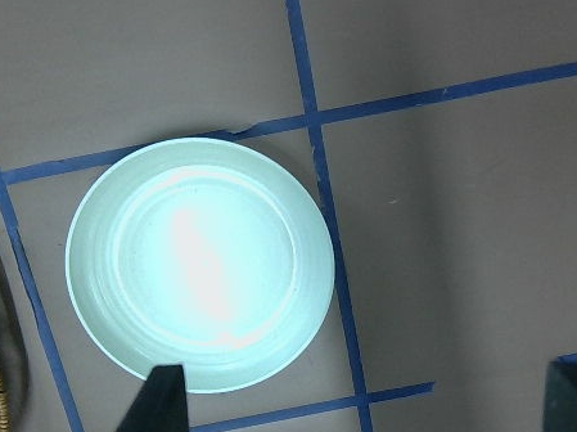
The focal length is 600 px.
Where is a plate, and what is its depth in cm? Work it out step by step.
Location: (201, 255)
Edge pixels: (66, 266), (333, 266)
Size in the image = 333 - 66 = 267 px
Real size ≈ 19.7 cm
Depth = focal length × real size / size in the image = 600 × 19.7 / 267 = 44.3 cm
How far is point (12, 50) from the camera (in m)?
0.42
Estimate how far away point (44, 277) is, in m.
0.46
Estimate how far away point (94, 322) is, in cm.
45.5
